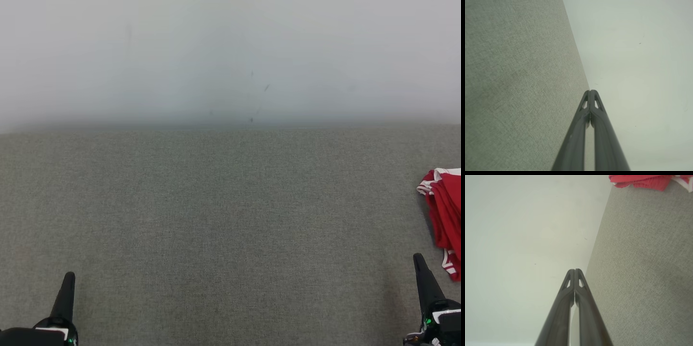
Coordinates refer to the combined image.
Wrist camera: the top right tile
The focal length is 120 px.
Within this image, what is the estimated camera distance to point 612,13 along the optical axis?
1.444ft

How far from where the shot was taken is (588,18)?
1.528ft

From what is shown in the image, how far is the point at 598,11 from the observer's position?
17.83 inches

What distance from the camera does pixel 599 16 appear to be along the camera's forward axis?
454 millimetres

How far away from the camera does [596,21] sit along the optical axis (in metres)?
0.460

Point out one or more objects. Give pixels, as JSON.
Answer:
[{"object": "pale wall", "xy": [662, 71]}]
